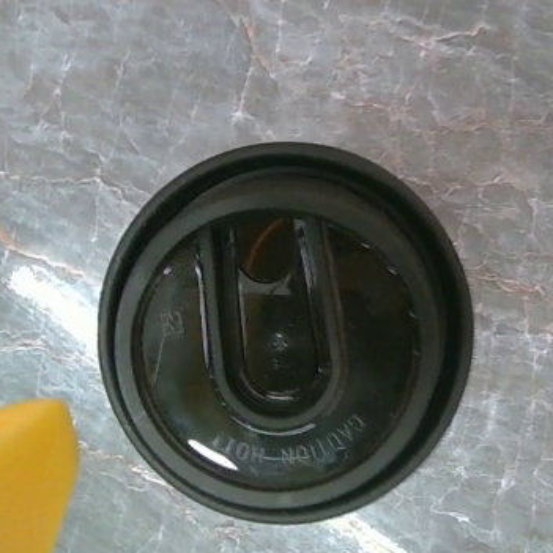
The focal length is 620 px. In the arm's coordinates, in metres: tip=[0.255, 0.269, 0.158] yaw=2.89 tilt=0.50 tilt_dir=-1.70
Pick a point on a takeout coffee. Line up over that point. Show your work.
Takeout coffee: pixel (282, 331)
Where the gripper would land: (384, 367)
Error right in the picture: about -0.024 m
Error up in the picture: about 0.007 m
Picture right, in the arm's axes = (cos(yaw), sin(yaw)) = (cos(2.89), sin(2.89)) = (-0.969, 0.249)
Picture up, in the arm's axes = (-sin(yaw), cos(yaw)) = (-0.249, -0.969)
Move = error right * picture right + error up * picture up = -0.024 * (-0.969, 0.249) + 0.007 * (-0.249, -0.969) = (0.022, -0.013) m
Target = tip + move = (0.255, 0.269) + (0.022, -0.013) = (0.277, 0.256) m
Distance to move = sqrt(0.022^2 + (-0.013)^2) = 0.026 m
Already lined up (within 0.02 m)? 0.026 >= 0.02, so no
